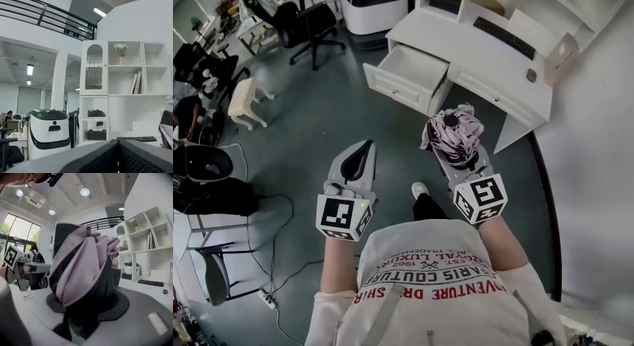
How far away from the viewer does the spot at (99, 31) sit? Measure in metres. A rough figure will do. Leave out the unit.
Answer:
2.8
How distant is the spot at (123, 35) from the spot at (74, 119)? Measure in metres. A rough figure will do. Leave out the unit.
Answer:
1.8
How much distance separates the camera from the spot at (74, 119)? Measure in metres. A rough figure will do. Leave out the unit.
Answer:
2.0
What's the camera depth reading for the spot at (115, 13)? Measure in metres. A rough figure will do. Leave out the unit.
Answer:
2.4
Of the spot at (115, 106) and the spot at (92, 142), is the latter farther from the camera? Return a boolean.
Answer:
False
